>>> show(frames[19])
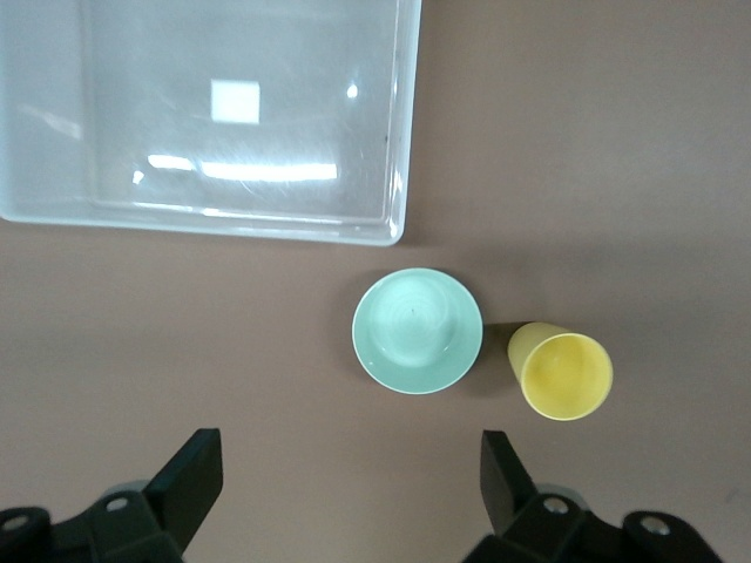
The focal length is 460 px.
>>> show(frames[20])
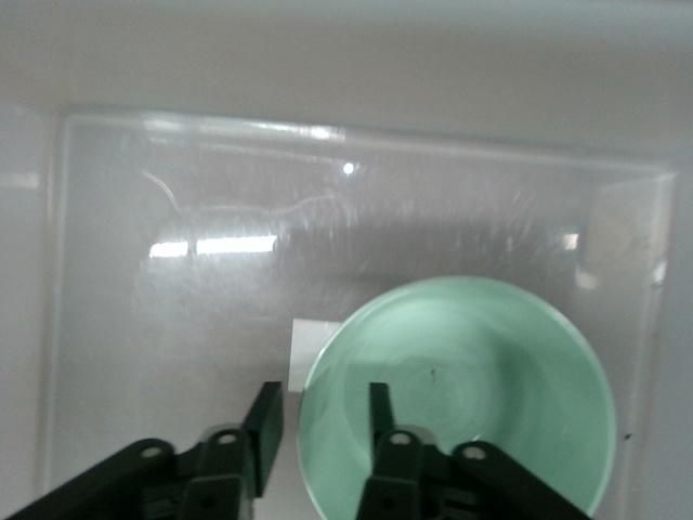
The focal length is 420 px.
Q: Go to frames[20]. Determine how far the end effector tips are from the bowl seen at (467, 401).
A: 79 mm
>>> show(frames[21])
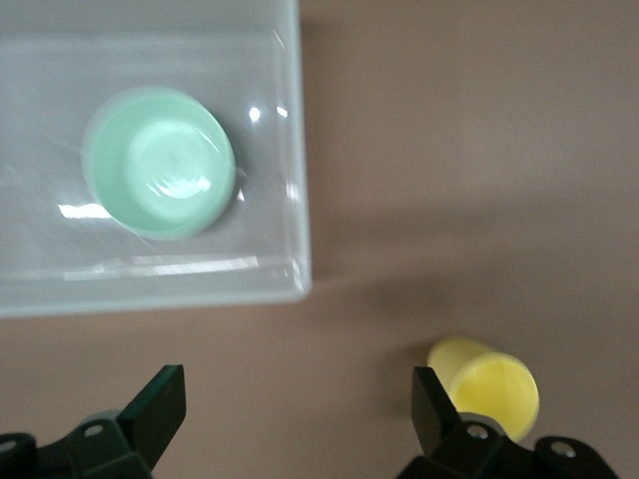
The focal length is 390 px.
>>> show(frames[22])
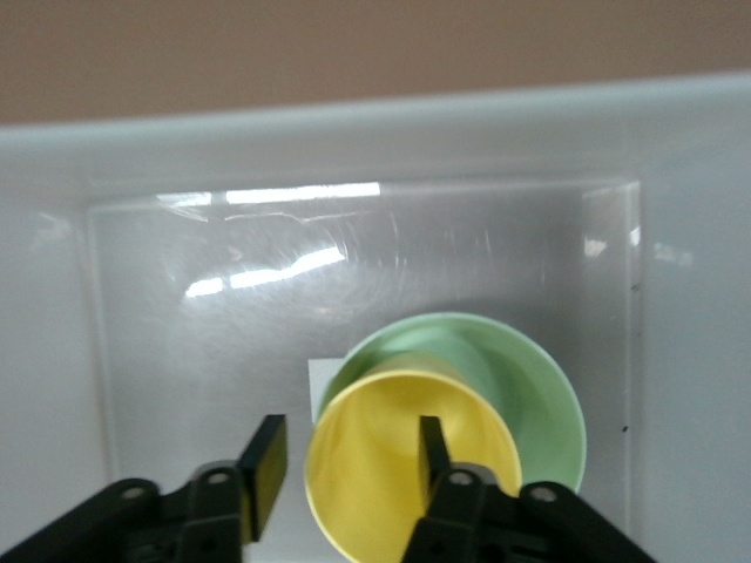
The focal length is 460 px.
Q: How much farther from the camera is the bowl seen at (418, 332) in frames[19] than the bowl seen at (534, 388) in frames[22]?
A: 239 mm
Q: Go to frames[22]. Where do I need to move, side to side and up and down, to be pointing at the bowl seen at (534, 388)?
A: right by 85 mm / up by 8 mm
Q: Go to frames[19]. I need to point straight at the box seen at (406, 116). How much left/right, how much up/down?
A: right by 31 mm / up by 174 mm
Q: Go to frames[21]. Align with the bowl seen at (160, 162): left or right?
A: left
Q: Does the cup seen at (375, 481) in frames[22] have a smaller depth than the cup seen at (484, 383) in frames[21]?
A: yes
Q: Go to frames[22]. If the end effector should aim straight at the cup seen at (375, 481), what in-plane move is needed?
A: right by 9 mm / down by 24 mm
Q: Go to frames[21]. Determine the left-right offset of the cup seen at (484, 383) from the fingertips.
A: right by 165 mm
